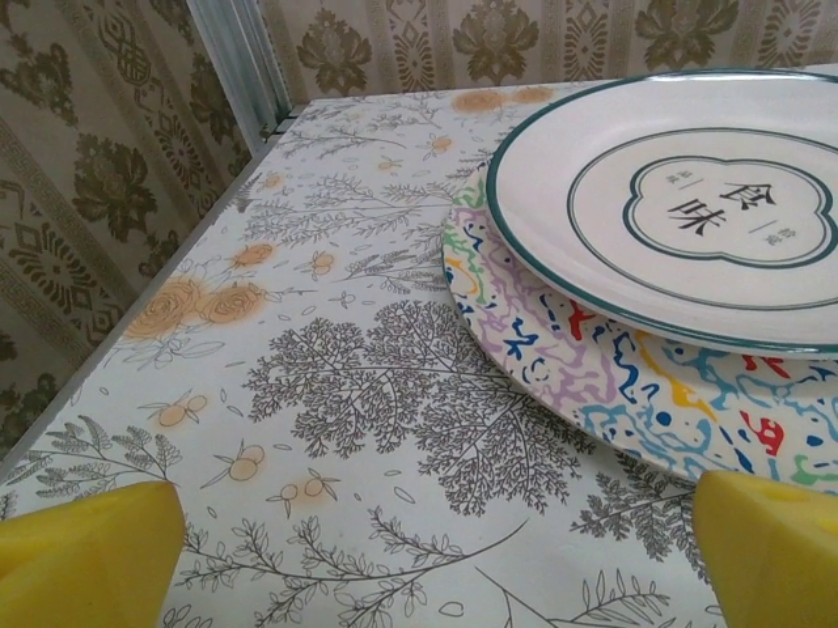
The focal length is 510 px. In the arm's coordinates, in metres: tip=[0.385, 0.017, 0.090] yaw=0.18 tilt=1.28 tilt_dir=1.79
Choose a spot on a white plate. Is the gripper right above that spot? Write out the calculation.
White plate: at (668, 199)
Going straight down, the gripper lands at: (469, 627)
Gap right in the picture ≈ 0.104 m
Gap up in the picture ≈ 0.159 m
Picture right, in the arm's axes = (cos(yaw), sin(yaw)) = (cos(0.18), sin(0.18)) = (0.984, 0.179)
Picture up, in the arm's axes = (-sin(yaw), cos(yaw)) = (-0.179, 0.984)
Move = gap right · picture right + gap up · picture up = 0.104 · (0.984, 0.179) + 0.159 · (-0.179, 0.984) = (0.074, 0.175) m
Target = tip + move = (0.385, 0.017) + (0.074, 0.175) = (0.459, 0.192) m
Distance to move = √(0.074² + 0.175²) = 0.190 m
Lined up (within 0.02 m)? 0.190 ≥ 0.02, so no
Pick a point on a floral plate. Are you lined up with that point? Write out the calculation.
Floral plate: at (688, 408)
Going straight down, the gripper lands at: (469, 627)
Gap right in the picture ≈ 0.075 m
Gap up in the picture ≈ 0.053 m
Picture right, in the arm's axes = (cos(yaw), sin(yaw)) = (cos(0.18), sin(0.18)) = (0.984, 0.179)
Picture up, in the arm's axes = (-sin(yaw), cos(yaw)) = (-0.179, 0.984)
Move = gap right · picture right + gap up · picture up = 0.075 · (0.984, 0.179) + 0.053 · (-0.179, 0.984) = (0.064, 0.066) m
Target = tip + move = (0.385, 0.017) + (0.064, 0.066) = (0.449, 0.083) m
Distance to move = √(0.064² + 0.066²) = 0.092 m
Lined up (within 0.02 m)? 0.092 ≥ 0.02, so no
